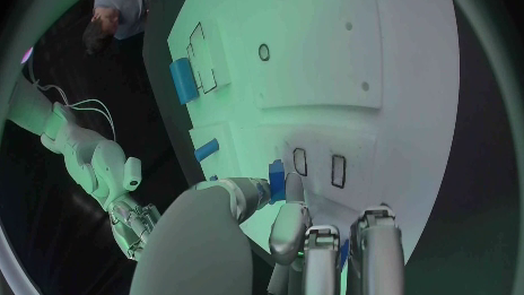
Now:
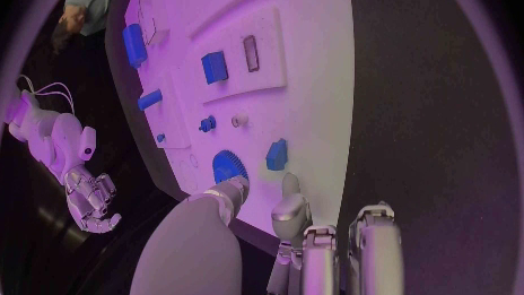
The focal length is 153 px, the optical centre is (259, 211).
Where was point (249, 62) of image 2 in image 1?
[333, 176]
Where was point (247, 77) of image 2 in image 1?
[329, 187]
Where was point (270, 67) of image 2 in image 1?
[356, 192]
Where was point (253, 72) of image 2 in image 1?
[336, 187]
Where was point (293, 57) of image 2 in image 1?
[378, 190]
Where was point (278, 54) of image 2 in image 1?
[366, 187]
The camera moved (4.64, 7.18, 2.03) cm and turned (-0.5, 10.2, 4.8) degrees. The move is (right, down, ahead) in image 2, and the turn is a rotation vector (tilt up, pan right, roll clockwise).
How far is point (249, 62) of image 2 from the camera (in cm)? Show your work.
In image 1: (333, 176)
Lens distortion: too large to triangulate
Estimated depth ≈ 10.5 cm
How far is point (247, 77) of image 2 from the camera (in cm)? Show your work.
In image 1: (329, 187)
Lens distortion: too large to triangulate
Estimated depth ≈ 11.4 cm
